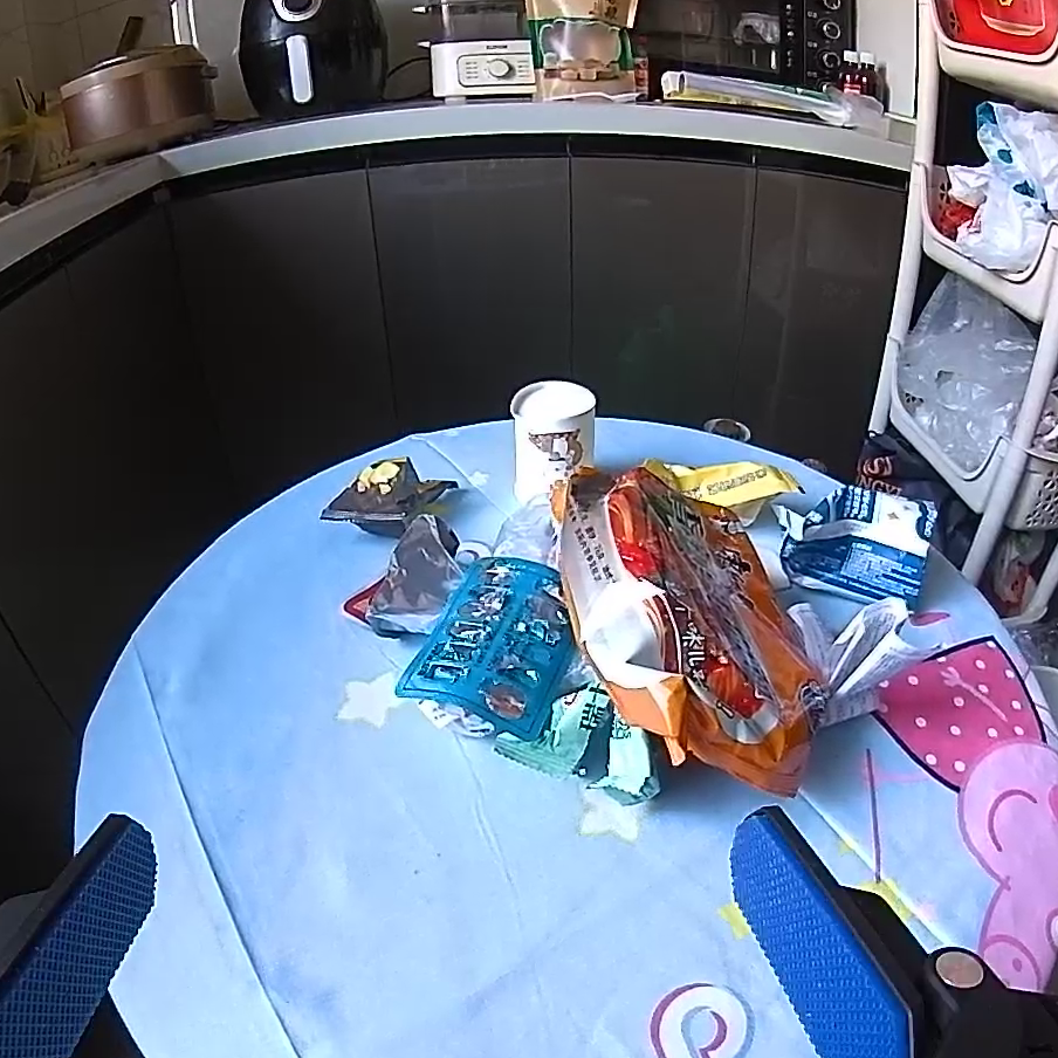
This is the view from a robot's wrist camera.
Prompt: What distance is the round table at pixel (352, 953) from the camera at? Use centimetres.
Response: about 27 cm

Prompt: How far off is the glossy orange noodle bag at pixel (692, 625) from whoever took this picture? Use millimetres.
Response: about 268 mm

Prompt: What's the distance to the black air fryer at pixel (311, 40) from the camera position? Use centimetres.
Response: about 87 cm

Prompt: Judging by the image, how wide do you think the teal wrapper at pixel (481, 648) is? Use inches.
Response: about 3 in

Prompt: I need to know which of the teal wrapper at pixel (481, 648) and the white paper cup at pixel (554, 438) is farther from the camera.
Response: the white paper cup

